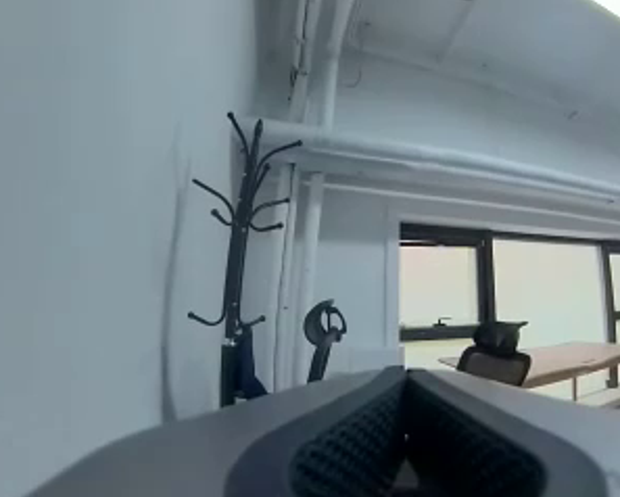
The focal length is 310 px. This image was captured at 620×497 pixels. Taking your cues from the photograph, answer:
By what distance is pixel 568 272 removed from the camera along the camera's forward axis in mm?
2649

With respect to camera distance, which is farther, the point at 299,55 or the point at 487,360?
the point at 299,55

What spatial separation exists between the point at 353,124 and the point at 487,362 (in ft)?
5.940

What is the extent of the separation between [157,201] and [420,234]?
2.065 meters

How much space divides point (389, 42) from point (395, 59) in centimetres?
17.9

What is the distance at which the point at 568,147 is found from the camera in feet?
7.734

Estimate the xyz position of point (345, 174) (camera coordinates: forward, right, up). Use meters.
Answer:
(2.139, 0.232, 0.511)

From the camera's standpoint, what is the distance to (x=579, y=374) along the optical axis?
1.318 m

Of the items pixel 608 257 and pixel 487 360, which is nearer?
pixel 487 360

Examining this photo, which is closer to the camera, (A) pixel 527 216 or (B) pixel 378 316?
(B) pixel 378 316

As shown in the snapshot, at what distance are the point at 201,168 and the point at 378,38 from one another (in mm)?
2078

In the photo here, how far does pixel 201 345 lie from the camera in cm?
155.9

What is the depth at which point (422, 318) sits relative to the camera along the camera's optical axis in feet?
8.161

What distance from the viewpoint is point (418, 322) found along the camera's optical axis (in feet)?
8.133

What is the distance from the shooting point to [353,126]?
2.199 metres

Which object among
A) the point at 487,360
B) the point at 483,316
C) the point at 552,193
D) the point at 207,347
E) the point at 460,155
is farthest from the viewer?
the point at 483,316

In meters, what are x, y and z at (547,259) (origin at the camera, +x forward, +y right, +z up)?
(2.663, 2.431, -0.177)

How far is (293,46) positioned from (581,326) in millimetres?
3820

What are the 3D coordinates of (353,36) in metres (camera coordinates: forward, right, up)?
(2.300, 0.280, 1.771)

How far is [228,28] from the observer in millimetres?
1295

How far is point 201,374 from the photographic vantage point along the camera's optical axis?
60.88 inches

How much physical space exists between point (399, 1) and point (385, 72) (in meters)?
0.600

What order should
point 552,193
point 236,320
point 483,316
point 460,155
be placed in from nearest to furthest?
point 236,320 → point 460,155 → point 552,193 → point 483,316
